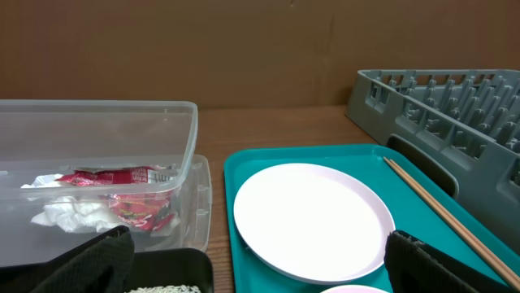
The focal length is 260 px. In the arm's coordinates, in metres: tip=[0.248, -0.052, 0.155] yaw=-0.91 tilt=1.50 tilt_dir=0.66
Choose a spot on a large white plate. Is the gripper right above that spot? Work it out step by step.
Large white plate: pixel (314, 220)
Spot straight below the gripper: below the picture
Error right in the picture ≈ 0.077 m
Error up in the picture ≈ 0.167 m
Picture right, in the arm's axes = (cos(yaw), sin(yaw)) = (cos(-0.91), sin(-0.91)) = (0.614, -0.790)
Picture up, in the arm's axes = (-sin(yaw), cos(yaw)) = (0.790, 0.614)
Move = error right × picture right + error up × picture up = 0.077 × (0.614, -0.790) + 0.167 × (0.790, 0.614) = (0.179, 0.042) m
Goal = tip + move = (0.248, -0.052) + (0.179, 0.042) = (0.427, -0.010) m
Length of the move = √(0.179² + 0.042²) = 0.184 m
Lined up (within 0.02 m)? 0.184 ≥ 0.02, so no
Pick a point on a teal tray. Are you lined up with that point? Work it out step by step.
Teal tray: pixel (356, 159)
Spot straight below the gripper: below the picture
Error right in the picture ≈ 0.175 m
Error up in the picture ≈ 0.318 m
Picture right, in the arm's axes = (cos(yaw), sin(yaw)) = (cos(-0.91), sin(-0.91)) = (0.614, -0.790)
Picture up, in the arm's axes = (-sin(yaw), cos(yaw)) = (0.790, 0.614)
Move = error right × picture right + error up × picture up = 0.175 × (0.614, -0.790) + 0.318 × (0.790, 0.614) = (0.359, 0.057) m
Goal = tip + move = (0.248, -0.052) + (0.359, 0.057) = (0.607, 0.005) m
Length of the move = √(0.359² + 0.057²) = 0.363 m
Lined up (within 0.02 m)? 0.363 ≥ 0.02, so no
